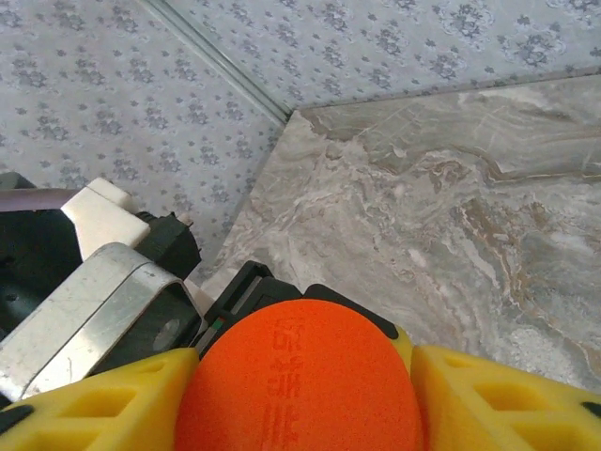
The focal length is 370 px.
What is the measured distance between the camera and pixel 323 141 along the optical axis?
700 mm

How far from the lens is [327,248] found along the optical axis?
0.566m

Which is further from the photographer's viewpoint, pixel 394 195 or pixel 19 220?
pixel 394 195

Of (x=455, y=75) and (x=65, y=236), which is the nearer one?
(x=65, y=236)

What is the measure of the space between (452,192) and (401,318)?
171 mm

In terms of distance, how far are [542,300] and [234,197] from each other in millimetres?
648

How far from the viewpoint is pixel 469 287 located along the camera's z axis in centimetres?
39.6

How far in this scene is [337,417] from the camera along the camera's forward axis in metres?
0.069

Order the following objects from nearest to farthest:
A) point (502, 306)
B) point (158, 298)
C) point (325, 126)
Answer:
1. point (158, 298)
2. point (502, 306)
3. point (325, 126)

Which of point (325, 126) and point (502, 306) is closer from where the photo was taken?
point (502, 306)

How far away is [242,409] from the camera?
7.2cm

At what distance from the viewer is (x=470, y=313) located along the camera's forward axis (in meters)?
0.383

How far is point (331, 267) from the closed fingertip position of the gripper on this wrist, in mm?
453

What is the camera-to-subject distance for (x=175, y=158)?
74.9 centimetres

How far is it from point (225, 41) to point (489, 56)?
0.491 meters

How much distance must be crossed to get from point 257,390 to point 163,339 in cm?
4.0

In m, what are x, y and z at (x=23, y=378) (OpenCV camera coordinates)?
(-0.060, 0.033, 0.079)

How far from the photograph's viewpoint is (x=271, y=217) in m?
0.700

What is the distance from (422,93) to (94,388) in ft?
2.059

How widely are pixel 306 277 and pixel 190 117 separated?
42.9 cm

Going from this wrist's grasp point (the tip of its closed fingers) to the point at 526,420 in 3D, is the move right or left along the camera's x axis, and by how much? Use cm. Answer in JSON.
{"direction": "right", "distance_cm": 3.5}

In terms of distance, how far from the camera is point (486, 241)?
0.405 m

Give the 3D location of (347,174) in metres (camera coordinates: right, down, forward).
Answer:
(0.077, -0.086, 0.611)

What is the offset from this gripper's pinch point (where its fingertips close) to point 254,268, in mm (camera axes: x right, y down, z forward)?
(-22, -16, 73)

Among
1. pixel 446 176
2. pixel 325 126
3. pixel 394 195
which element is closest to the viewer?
pixel 446 176

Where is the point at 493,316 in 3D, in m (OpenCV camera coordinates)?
(0.193, 0.091, 0.367)

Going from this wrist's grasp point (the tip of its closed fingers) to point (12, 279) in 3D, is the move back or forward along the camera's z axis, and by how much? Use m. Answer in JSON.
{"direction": "forward", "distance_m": 0.053}
